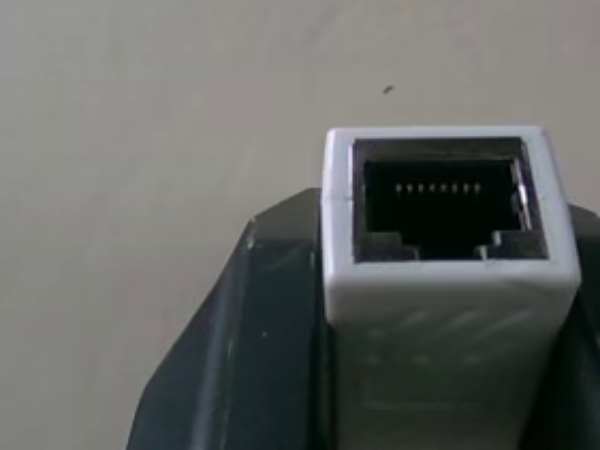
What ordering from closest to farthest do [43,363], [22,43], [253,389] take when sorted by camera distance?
1. [253,389]
2. [43,363]
3. [22,43]

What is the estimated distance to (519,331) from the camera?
0.071 metres

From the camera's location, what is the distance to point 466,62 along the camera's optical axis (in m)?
0.127

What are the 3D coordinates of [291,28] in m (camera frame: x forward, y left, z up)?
(0.129, 0.001, 0.030)

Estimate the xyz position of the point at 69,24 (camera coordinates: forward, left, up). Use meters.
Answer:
(0.128, 0.035, 0.031)

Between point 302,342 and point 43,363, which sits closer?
point 302,342

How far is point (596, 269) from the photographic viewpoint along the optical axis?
2.83 inches

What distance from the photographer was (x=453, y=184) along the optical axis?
3.05 inches

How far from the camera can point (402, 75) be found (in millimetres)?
126

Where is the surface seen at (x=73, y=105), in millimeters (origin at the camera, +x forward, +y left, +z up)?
(121, 32, 17)

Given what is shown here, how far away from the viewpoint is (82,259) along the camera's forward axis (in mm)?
108

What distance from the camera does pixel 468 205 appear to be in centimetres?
7.8

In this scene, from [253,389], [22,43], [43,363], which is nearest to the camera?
[253,389]

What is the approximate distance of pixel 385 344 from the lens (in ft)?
0.237

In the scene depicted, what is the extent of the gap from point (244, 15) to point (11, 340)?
60 mm

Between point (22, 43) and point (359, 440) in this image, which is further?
point (22, 43)

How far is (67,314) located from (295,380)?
50 millimetres

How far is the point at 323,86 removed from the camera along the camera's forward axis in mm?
124

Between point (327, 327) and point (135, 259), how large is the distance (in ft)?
0.144

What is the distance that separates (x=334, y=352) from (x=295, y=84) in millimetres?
60

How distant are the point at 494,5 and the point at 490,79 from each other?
0.051ft

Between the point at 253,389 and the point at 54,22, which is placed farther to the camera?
the point at 54,22
